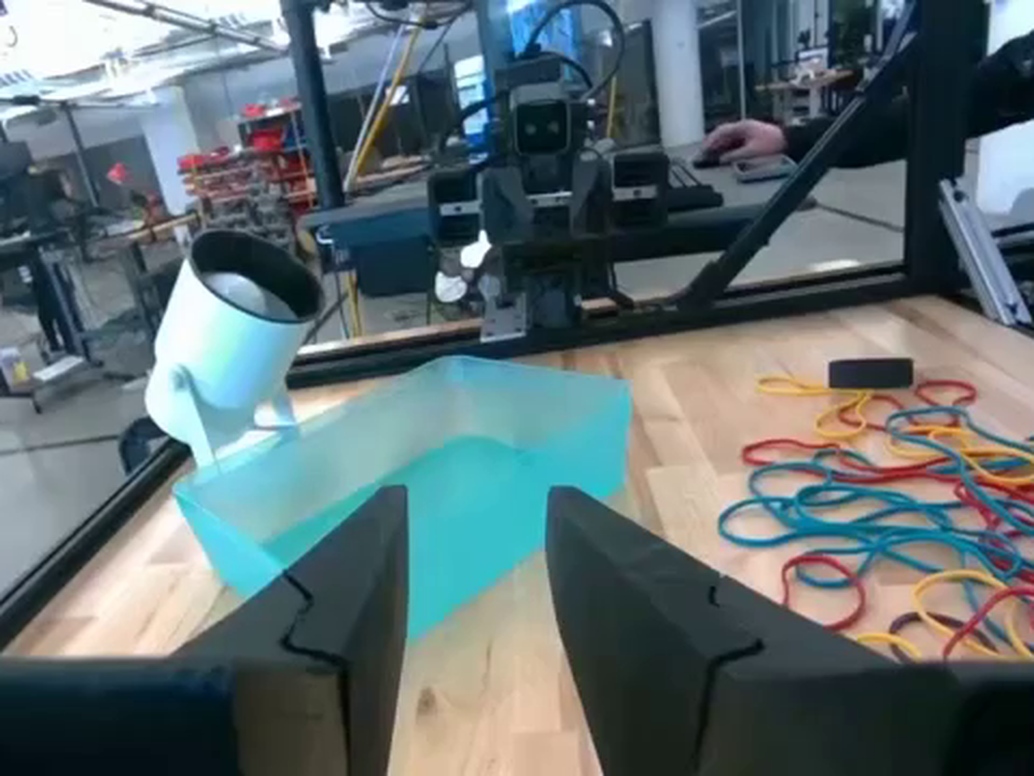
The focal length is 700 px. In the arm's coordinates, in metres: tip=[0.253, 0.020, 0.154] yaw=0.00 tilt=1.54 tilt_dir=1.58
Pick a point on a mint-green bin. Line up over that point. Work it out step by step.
Mint-green bin: pixel (479, 432)
Spot straight below the gripper: below the image
Offset right in the image: about 0.003 m
Offset up in the image: about 0.319 m
Image right, in the arm's axes = (cos(yaw), sin(yaw)) = (cos(0.00), sin(0.00)) = (1.000, 0.000)
Image up, in the arm's axes = (-sin(yaw), cos(yaw)) = (0.000, 1.000)
Move = offset right * image right + offset up * image up = 0.003 * (1.000, 0.000) + 0.319 * (0.000, 1.000) = (0.003, 0.319) m
New position = tip + move = (0.253, 0.020) + (0.003, 0.319) = (0.256, 0.339) m
Distance to move = sqrt(0.003^2 + 0.319^2) = 0.319 m
Lined up before the move (within 0.02 m)? 0.319 >= 0.02, so no
